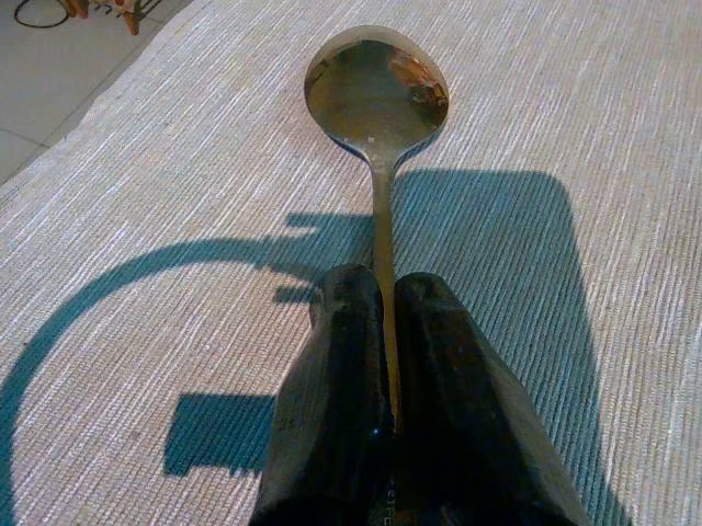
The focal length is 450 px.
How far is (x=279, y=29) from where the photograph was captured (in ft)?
0.525

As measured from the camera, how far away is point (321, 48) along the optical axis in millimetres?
150

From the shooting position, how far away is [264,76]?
14.9cm

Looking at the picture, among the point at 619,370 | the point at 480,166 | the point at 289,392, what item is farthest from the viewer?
the point at 480,166

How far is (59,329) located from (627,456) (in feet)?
0.434

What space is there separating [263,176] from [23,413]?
0.266ft

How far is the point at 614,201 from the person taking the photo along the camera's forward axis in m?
0.123

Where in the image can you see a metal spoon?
[375, 92]

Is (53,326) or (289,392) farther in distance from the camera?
(53,326)

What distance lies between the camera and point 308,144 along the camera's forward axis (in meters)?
0.133

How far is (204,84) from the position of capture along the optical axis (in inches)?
5.88

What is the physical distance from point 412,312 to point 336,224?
0.038 meters

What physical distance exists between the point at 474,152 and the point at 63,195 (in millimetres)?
120

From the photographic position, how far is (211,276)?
115mm

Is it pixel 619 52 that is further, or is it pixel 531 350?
pixel 619 52

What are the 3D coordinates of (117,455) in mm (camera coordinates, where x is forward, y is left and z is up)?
(95, 50, -42)

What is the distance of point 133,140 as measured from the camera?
0.456 ft

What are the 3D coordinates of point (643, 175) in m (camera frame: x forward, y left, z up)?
(0.126, -0.082, 0.024)
